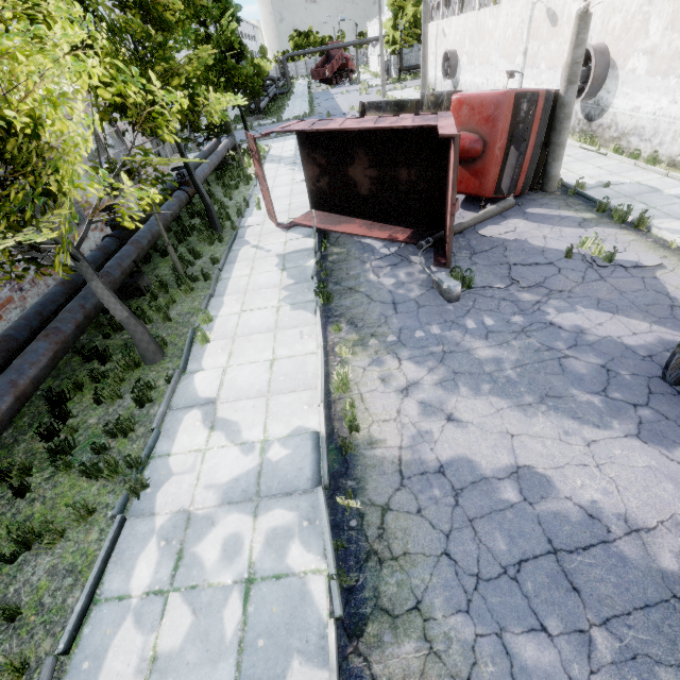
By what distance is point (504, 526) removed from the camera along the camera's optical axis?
14.0 feet

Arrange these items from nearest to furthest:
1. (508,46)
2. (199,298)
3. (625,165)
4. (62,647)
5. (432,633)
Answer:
1. (432,633)
2. (62,647)
3. (199,298)
4. (625,165)
5. (508,46)

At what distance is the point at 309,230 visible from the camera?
40.0ft

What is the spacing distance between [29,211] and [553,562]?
6558 mm

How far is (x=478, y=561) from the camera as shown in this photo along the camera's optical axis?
4.02 m

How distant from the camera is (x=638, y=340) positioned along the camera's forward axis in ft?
20.4

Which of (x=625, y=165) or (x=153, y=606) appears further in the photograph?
(x=625, y=165)

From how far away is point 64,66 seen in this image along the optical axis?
516 cm

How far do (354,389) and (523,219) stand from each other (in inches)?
327

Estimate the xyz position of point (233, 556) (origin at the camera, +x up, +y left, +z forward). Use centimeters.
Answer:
(-282, 139, 444)

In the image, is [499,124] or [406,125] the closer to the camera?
[406,125]

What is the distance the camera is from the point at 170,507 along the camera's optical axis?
5.07 metres

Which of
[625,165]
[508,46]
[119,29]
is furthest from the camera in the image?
[508,46]

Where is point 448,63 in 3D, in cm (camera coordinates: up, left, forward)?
(2291, -901, 2814)

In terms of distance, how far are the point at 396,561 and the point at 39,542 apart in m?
5.14

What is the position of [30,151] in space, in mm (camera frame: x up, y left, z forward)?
(1986, 3261, 3580)

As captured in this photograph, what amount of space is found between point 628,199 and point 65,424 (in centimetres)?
1604

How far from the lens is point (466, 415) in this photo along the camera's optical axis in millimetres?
5535

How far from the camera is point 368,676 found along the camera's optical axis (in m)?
3.42

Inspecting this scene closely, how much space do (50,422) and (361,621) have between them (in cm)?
642

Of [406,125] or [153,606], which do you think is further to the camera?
[406,125]

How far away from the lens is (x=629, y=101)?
515 inches

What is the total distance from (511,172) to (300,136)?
7.18 meters
